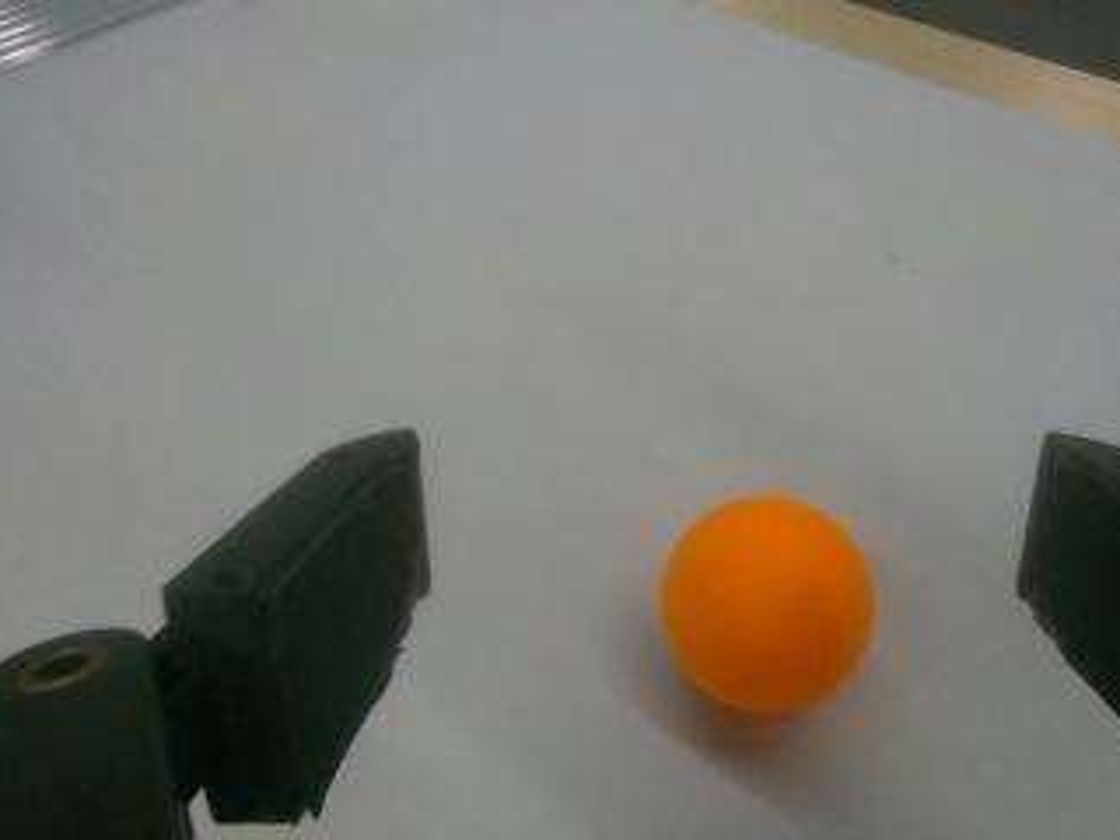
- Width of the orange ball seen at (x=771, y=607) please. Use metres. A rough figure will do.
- 0.04 metres
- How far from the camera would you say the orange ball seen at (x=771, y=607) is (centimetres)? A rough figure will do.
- 13 centimetres
